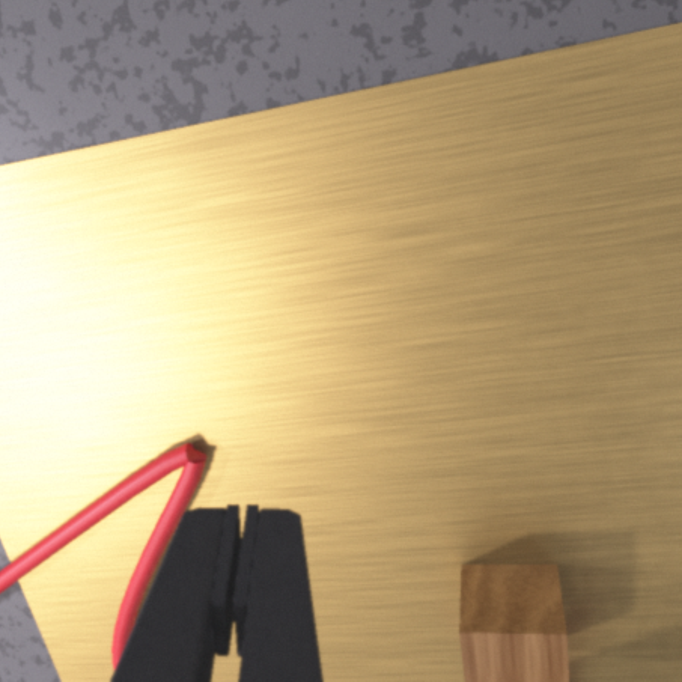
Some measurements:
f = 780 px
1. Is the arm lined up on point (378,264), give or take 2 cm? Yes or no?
no
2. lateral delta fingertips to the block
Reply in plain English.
Close to 6.2 cm to the right.
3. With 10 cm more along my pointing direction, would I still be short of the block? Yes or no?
no
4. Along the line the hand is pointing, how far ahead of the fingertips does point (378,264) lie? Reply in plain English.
About 12.3 cm, forward only.
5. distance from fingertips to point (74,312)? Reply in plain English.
Point (74,312) is 15.8 cm away.
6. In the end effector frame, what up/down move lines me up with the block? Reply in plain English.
Approximately 11.5 cm down.
